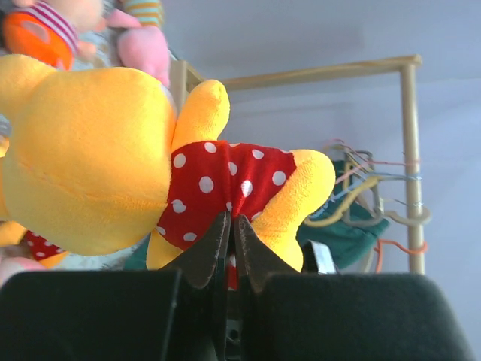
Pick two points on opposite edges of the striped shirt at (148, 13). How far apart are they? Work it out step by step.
True size ≈ 6.4 cm
Edge pixels: (129, 13), (162, 13)
Size in pixels = 162 - 129 = 33 px
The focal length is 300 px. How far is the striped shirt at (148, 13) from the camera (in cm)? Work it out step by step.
Depth = focal length · true size / size in pixels = 300 · 6.4 / 33 = 58.2 cm
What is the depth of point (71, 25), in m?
0.402
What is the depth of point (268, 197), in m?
0.146
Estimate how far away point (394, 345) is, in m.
0.029
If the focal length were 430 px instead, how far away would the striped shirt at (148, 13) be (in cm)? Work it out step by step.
Depth = focal length · true size / size in pixels = 430 · 6.4 / 33 = 83.4 cm
